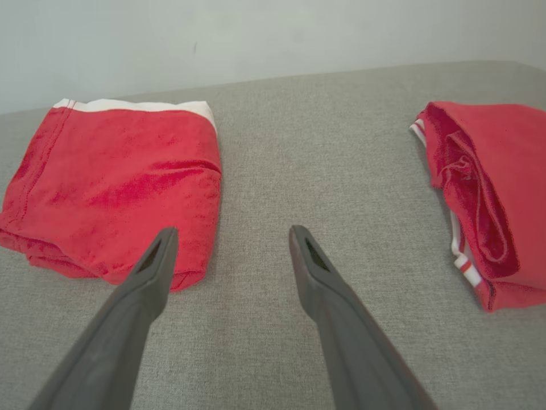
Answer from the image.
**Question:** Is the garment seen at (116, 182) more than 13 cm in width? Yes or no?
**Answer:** yes

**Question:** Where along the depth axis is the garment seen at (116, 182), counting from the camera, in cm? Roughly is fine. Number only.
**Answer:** 21

